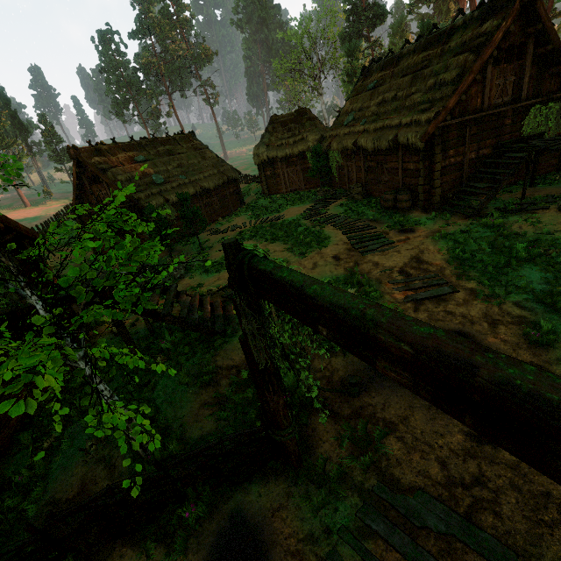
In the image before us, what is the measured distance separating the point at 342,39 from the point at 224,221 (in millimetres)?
44676

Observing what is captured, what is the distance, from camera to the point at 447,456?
4.09m

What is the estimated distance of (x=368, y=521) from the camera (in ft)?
11.8

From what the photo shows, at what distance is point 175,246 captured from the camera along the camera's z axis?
68.6 feet

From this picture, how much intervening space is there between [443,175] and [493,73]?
180 inches

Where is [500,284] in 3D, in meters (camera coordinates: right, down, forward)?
(5.64, 0.10, 7.20)

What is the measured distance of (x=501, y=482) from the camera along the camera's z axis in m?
3.69

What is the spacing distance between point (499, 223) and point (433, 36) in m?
11.8

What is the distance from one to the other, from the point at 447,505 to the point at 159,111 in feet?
252

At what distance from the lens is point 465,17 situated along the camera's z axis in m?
13.1

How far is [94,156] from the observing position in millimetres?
19812

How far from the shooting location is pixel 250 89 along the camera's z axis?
252 feet

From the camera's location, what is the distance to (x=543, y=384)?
1.00 metres

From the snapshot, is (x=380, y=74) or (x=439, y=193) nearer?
(x=439, y=193)

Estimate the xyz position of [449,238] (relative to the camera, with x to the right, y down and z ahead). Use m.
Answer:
(5.87, -1.45, 9.75)

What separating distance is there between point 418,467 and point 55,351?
474 centimetres

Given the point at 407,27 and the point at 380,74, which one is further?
the point at 407,27

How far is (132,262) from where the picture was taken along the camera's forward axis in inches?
120

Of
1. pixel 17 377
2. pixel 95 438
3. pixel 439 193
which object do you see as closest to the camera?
pixel 95 438

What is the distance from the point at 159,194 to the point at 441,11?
240 feet

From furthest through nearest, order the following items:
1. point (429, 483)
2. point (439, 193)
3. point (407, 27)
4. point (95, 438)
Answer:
point (407, 27) > point (439, 193) > point (95, 438) > point (429, 483)

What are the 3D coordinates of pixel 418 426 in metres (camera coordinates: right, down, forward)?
(2.25, 2.37, 4.56)
